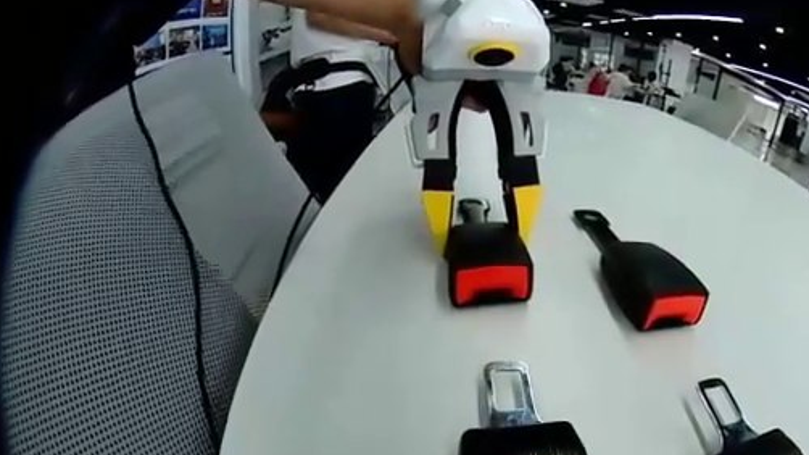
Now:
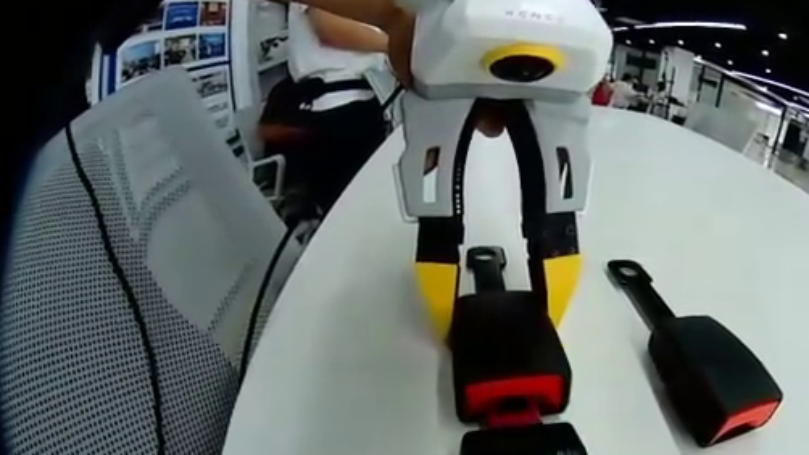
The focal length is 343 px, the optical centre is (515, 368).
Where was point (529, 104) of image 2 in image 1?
[500, 83]
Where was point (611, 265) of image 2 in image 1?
[577, 213]
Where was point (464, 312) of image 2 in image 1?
[457, 235]
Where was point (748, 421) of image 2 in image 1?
[680, 313]
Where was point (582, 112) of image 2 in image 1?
[537, 87]
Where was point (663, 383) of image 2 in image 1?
[609, 289]
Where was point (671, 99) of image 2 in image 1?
[667, 90]
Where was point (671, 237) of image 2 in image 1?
[634, 198]
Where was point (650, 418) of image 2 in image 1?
[597, 310]
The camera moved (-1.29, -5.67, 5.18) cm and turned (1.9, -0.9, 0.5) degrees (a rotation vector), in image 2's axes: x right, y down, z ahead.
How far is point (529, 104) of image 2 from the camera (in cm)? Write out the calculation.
Same point in image 1: (500, 83)
Lens distortion: too large to triangulate
Depth ~ 12.9 cm
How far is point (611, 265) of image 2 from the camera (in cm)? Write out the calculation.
Same point in image 1: (577, 213)
Lens distortion: too large to triangulate
Depth ~ 24.8 cm
